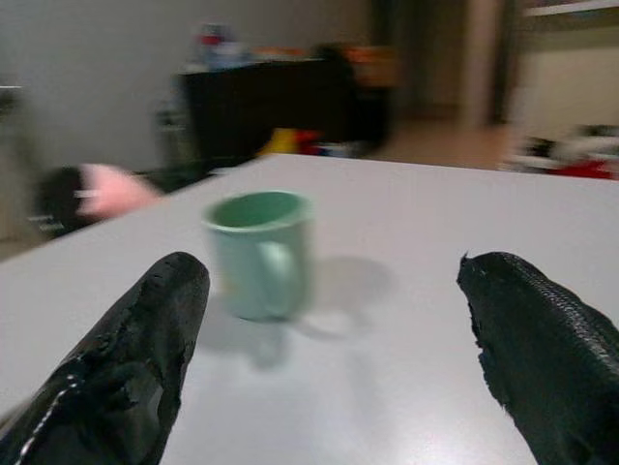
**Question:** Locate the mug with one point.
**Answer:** (259, 252)

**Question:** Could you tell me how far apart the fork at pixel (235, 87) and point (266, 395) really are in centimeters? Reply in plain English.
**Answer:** I can't spot any fork.

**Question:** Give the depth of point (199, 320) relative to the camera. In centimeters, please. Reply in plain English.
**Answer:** I'd estimate 9.5cm.

